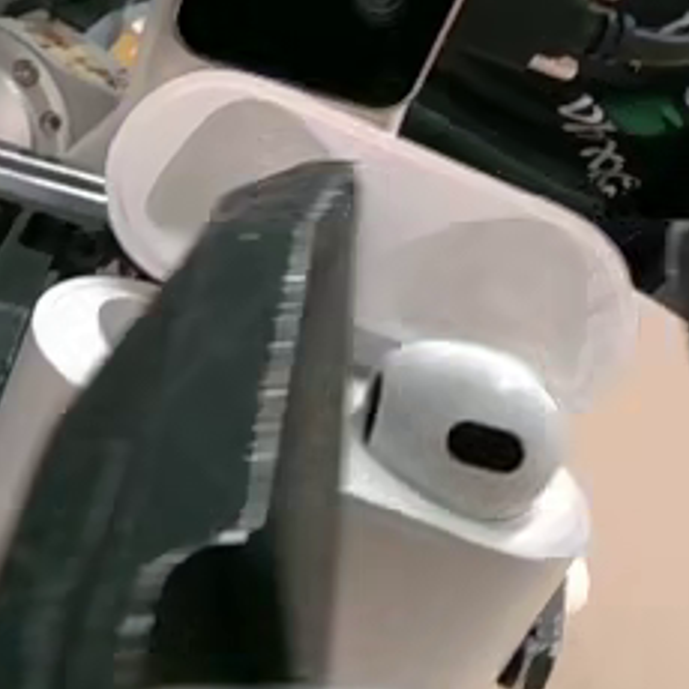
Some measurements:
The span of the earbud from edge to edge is 17 millimeters.
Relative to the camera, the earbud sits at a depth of 103 millimeters.
